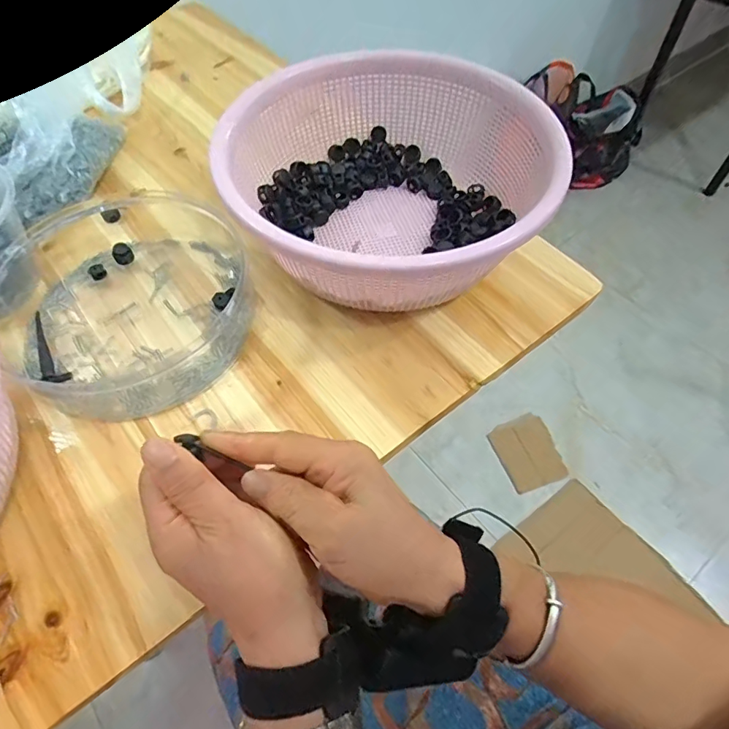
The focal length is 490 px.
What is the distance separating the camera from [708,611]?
38.85 inches

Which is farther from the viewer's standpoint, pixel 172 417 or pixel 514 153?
pixel 514 153

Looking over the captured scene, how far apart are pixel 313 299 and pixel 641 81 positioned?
2.045 m

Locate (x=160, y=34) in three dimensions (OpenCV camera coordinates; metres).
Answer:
(-0.288, -0.466, 0.687)

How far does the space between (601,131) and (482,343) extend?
1583 millimetres

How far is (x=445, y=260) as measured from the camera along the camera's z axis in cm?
31.8

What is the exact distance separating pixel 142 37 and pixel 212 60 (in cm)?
8.7

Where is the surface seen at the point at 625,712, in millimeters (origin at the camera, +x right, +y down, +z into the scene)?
(141, 188, 263)

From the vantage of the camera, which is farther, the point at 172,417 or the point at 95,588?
the point at 172,417

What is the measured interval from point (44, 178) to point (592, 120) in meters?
1.652

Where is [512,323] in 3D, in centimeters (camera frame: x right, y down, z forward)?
(12.7, -3.5, 41.8)

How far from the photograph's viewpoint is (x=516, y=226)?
1.140ft

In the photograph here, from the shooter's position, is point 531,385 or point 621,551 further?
point 531,385

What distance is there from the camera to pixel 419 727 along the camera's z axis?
1.473ft

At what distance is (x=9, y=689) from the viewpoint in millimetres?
281

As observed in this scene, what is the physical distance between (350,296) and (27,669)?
12.34 inches

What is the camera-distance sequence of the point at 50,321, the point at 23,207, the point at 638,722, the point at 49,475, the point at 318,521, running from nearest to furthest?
the point at 318,521 → the point at 638,722 → the point at 49,475 → the point at 50,321 → the point at 23,207

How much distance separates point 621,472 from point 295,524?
125.0 cm

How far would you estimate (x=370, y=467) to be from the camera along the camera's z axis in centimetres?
25.6

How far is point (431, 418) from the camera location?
0.370m

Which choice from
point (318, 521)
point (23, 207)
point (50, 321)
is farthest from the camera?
point (23, 207)

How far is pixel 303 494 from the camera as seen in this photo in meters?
0.246

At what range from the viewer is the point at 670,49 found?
1.608 meters
